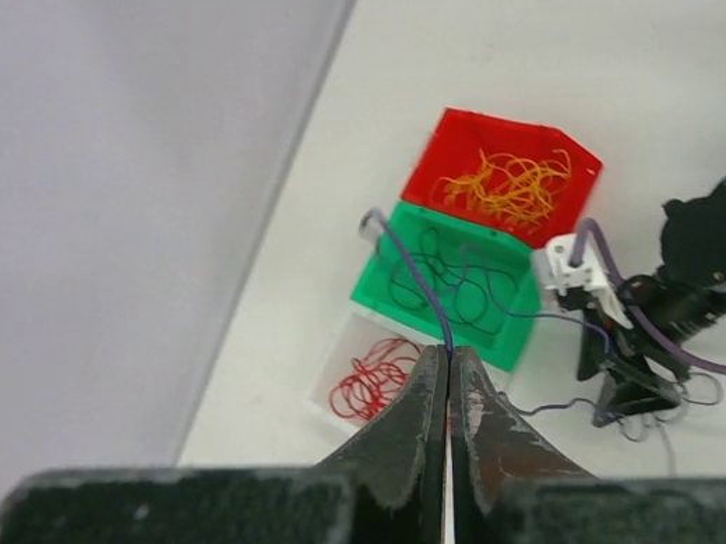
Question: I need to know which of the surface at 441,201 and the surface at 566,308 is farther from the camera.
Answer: the surface at 441,201

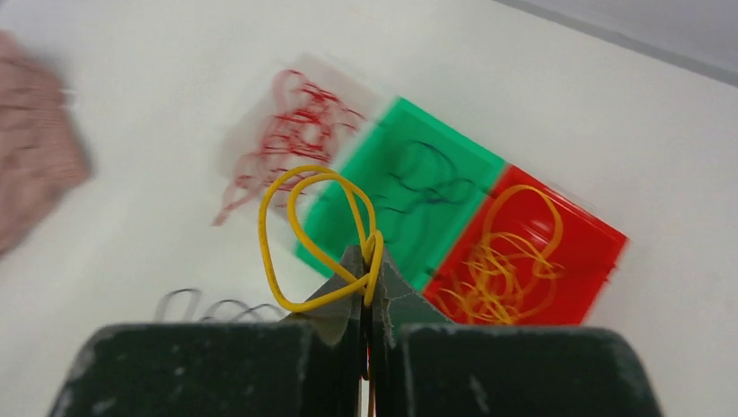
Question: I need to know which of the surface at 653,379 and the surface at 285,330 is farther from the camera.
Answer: the surface at 653,379

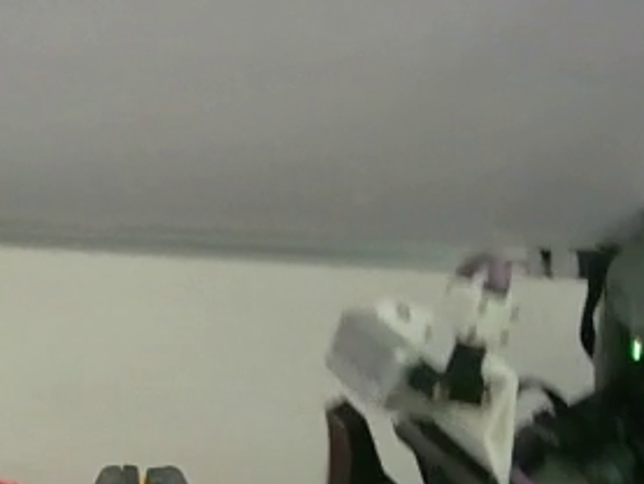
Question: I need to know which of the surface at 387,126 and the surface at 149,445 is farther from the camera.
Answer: the surface at 387,126

